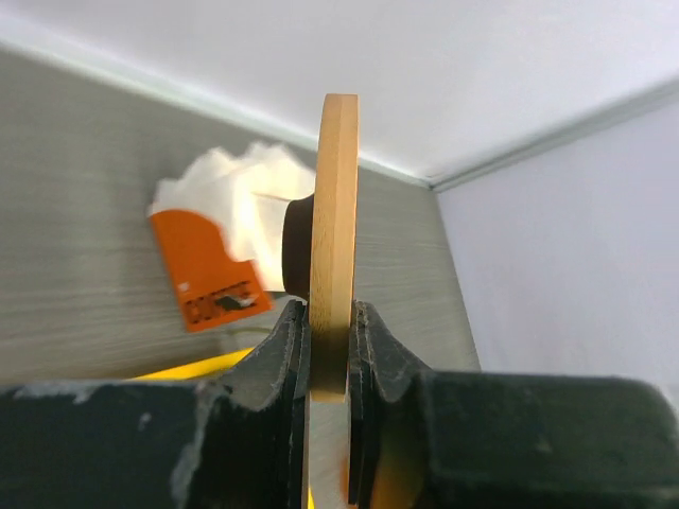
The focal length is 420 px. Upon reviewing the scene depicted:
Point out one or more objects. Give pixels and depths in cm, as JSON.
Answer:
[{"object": "dripper", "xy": [337, 213], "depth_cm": 11.4}]

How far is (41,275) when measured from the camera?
1.102 ft

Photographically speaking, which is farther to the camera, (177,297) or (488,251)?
(488,251)

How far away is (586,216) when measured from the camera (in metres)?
0.899

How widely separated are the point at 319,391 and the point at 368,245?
0.636 metres

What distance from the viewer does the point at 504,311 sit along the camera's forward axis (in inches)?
39.03

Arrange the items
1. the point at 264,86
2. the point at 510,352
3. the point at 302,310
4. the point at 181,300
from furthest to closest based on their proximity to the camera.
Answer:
the point at 510,352 → the point at 264,86 → the point at 181,300 → the point at 302,310

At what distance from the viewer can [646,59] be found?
0.706 m

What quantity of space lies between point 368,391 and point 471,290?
1.019 meters

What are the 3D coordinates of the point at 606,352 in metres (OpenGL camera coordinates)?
(0.558, -0.202, -0.866)

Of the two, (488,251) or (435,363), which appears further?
(488,251)

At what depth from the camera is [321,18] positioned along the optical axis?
46.6 centimetres

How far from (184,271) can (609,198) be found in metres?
0.870

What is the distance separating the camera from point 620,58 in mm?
686

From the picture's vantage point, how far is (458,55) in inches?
23.15

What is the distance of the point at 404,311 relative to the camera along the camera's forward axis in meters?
0.784

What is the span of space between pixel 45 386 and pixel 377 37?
564mm

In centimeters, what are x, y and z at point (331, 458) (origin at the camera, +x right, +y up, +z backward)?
(-1.2, -25.9, -53.2)
